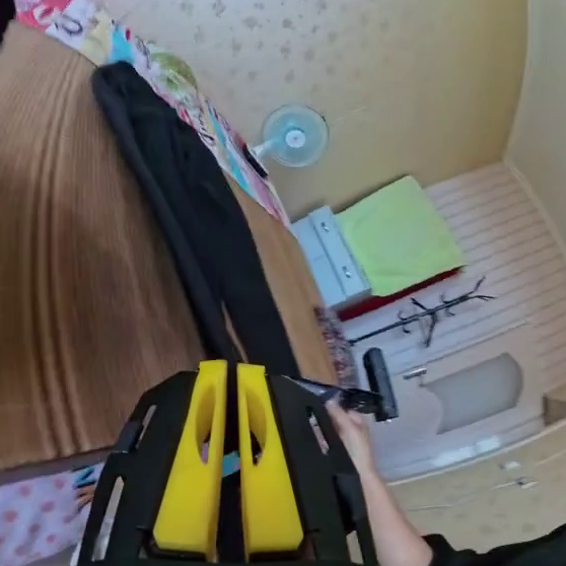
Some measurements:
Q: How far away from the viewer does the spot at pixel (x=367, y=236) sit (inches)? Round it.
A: 96in
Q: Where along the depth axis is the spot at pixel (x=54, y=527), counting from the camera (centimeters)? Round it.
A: 11cm
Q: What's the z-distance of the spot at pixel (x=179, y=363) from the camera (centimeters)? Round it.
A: 31cm
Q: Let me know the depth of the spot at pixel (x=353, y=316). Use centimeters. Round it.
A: 254cm
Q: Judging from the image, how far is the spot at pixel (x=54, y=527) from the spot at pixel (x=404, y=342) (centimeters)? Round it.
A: 254cm
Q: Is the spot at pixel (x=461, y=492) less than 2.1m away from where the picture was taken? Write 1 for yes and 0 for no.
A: 1
